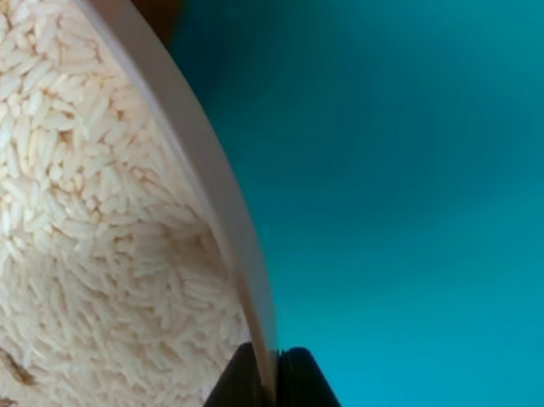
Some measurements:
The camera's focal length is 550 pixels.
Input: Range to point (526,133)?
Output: 217 millimeters
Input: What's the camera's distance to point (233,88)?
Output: 236 millimeters
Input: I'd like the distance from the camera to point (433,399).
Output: 265 millimeters
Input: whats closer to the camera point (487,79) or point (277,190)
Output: point (487,79)
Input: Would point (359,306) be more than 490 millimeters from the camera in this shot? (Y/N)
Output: N
